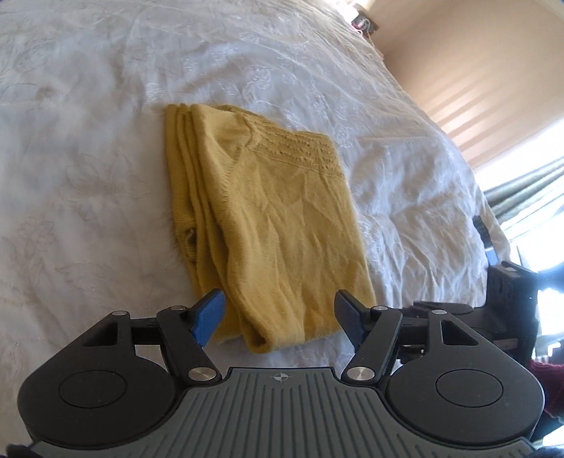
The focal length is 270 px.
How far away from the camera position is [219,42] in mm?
334

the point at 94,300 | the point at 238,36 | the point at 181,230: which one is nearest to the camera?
the point at 94,300

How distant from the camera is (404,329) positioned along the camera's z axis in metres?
0.083

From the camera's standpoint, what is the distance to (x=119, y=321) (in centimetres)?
8.0

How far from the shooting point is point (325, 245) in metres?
0.263

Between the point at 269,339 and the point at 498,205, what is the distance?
1708 mm

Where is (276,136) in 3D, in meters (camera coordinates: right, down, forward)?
(-0.006, -0.104, 0.287)

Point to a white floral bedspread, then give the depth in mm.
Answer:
[85,173], 165 mm

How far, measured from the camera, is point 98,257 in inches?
6.04

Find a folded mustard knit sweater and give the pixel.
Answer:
[269, 224]

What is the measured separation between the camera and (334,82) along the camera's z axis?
0.543 m

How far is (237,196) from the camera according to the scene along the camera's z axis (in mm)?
220

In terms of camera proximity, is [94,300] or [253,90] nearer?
[94,300]

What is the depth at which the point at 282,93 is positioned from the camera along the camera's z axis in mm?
384

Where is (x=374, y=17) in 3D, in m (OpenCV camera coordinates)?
(0.711, -1.628, 1.488)

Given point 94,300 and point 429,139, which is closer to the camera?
point 94,300

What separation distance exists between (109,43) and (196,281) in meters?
0.309

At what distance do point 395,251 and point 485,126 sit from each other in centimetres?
142.5

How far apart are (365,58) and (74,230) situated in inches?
42.61
